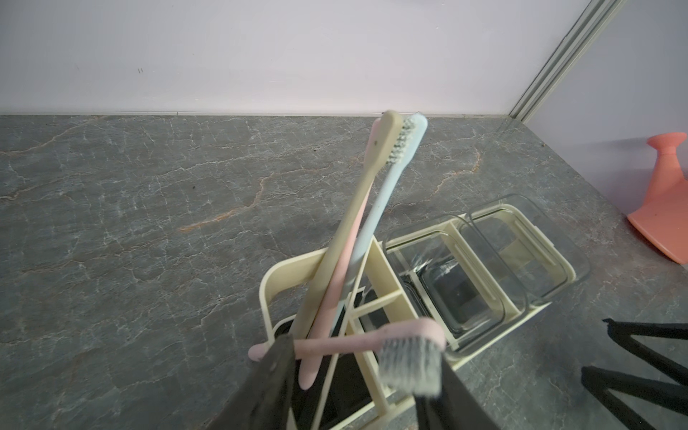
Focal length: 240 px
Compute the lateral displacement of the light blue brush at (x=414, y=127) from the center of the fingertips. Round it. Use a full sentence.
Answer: For the fingers to line up with the light blue brush at (x=414, y=127), the hand should shift 1 in right.
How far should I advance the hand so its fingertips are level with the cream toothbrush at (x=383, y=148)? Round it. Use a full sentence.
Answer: Along the tool axis, the cream toothbrush at (x=383, y=148) sits beyond the tool tip by 2 in.
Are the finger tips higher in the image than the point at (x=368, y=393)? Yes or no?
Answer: Yes.
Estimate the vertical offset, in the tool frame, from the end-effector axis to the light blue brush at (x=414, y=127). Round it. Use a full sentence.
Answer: The up/down offset of the light blue brush at (x=414, y=127) from the tool axis, in gripper coordinates, is 3 in up.
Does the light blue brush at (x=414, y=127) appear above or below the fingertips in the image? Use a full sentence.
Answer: The light blue brush at (x=414, y=127) appears above the fingertips in the image.
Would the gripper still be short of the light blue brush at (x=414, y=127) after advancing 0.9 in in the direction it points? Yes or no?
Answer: Yes
